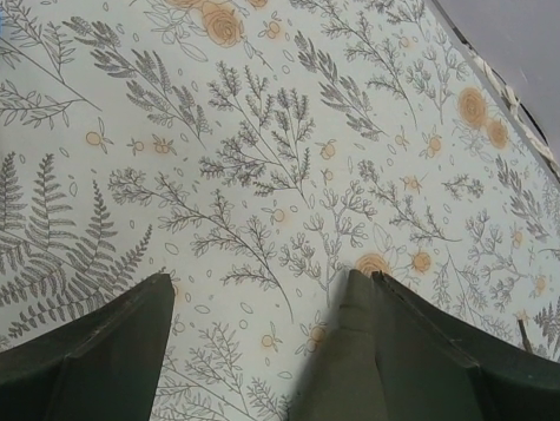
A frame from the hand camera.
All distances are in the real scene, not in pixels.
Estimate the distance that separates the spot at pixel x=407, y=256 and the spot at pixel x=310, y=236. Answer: About 9.7 centimetres
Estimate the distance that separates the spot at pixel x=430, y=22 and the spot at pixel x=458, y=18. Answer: About 5.4 centimetres
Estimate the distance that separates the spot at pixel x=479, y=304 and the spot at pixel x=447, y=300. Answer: About 4.2 centimetres
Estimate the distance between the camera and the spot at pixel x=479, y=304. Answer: About 42.8 centimetres
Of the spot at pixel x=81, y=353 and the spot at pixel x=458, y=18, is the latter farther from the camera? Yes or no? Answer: Yes
